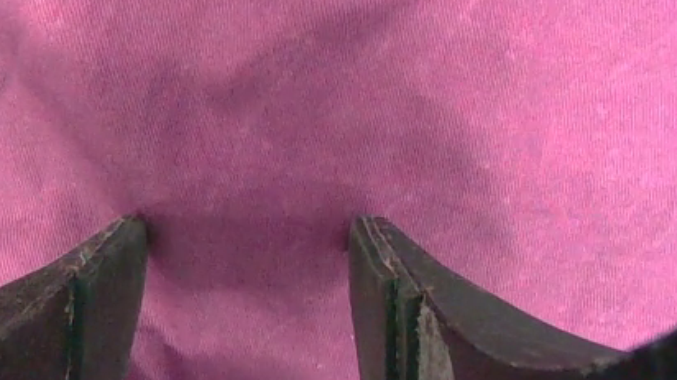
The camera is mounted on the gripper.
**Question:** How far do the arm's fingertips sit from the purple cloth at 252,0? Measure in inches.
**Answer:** roughly 2.0 inches

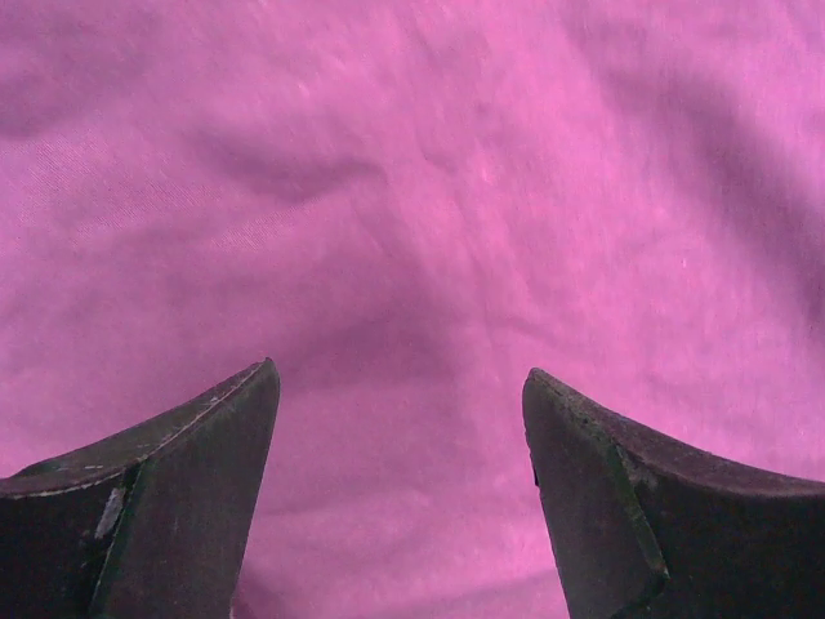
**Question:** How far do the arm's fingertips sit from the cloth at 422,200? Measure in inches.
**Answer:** roughly 2.3 inches

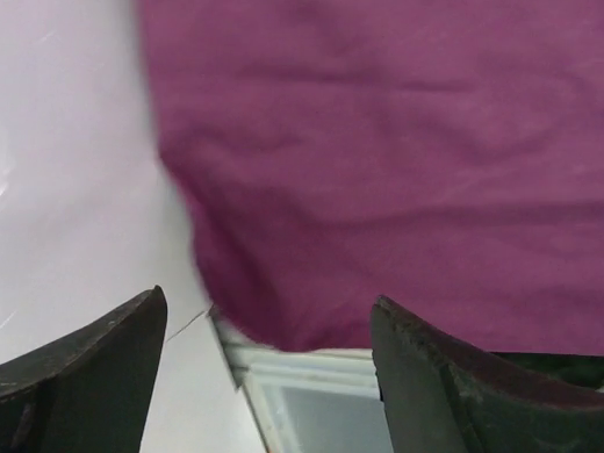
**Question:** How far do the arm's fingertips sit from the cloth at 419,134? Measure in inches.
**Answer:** roughly 5.9 inches

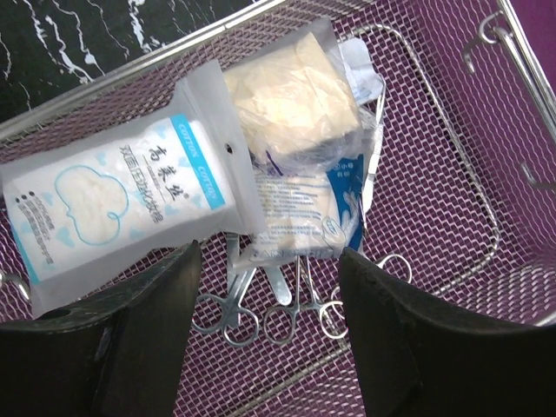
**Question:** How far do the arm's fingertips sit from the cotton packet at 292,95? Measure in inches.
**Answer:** roughly 4.6 inches

